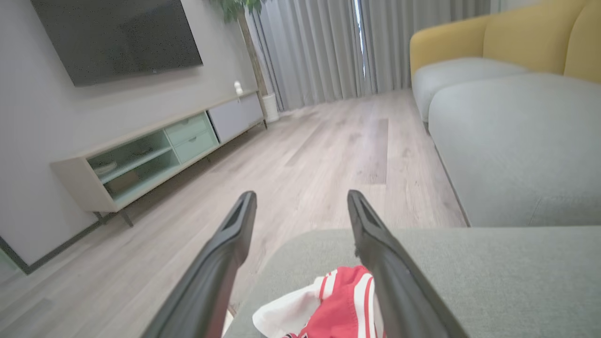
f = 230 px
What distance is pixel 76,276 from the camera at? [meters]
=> 1.11
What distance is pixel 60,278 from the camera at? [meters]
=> 1.12
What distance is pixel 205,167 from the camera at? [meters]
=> 2.15
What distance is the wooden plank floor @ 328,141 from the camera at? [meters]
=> 1.97
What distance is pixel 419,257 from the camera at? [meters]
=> 0.31
